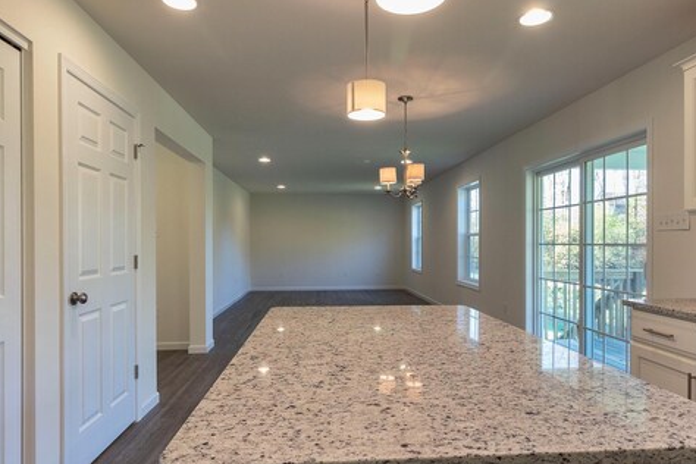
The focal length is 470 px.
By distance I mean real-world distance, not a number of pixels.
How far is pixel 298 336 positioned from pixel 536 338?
79 cm

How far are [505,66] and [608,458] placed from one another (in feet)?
10.2

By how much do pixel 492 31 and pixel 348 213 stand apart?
30.4ft

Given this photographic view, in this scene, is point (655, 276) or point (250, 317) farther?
point (250, 317)

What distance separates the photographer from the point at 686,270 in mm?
2829

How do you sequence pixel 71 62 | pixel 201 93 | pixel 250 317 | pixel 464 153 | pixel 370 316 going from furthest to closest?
pixel 250 317 > pixel 464 153 > pixel 201 93 > pixel 71 62 > pixel 370 316

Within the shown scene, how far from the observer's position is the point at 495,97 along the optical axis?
157 inches

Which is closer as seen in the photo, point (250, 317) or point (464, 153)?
point (464, 153)

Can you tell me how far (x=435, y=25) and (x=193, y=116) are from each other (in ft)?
9.09

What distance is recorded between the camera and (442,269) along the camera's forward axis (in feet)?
27.5

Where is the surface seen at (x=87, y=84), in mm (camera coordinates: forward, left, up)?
(2646, 1378, 777)

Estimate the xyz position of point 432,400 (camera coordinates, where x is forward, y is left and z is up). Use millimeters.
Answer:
(900, -166, -330)

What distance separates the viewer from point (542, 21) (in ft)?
8.58

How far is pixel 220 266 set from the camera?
8.18 meters

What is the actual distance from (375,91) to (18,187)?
5.32 ft

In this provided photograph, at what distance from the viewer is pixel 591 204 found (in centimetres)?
404

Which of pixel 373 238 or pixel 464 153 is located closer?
pixel 464 153

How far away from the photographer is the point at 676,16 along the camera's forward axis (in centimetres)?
255

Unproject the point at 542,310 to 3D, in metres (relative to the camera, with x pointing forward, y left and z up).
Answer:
(4.85, -2.06, -0.83)

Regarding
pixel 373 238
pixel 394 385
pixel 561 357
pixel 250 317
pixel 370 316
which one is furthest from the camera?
pixel 373 238

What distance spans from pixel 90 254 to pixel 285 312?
1201mm

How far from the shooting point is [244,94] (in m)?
4.00

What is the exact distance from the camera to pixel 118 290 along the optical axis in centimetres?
298
